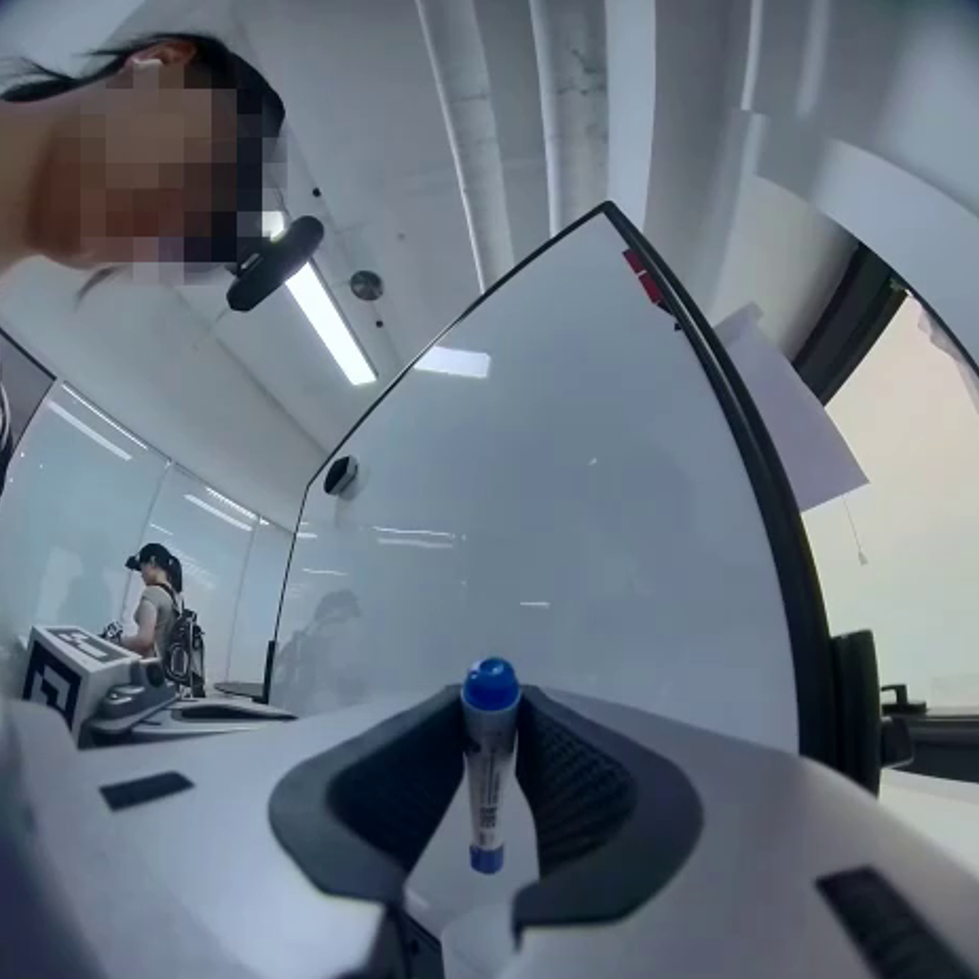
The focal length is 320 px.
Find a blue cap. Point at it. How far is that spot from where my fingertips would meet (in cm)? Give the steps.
Where the fingertips would meet: at (471, 681), depth ≈ 10.7 cm
Blue cap: at (493, 688), depth ≈ 9.3 cm
Forward = object depth − fingertip depth = 9.3 − 10.7 = -1.4 cm
Right of the fingertips ≈ 0.8 cm
Down from the fingertips ≈ -0.4 cm
Total distance = √(forward² + right² + down²) = √((-1.4)² + 0.8² + (-0.4)²) = 1.7 cm
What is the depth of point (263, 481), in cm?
279.4
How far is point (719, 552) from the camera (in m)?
0.161
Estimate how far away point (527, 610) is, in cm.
24.9
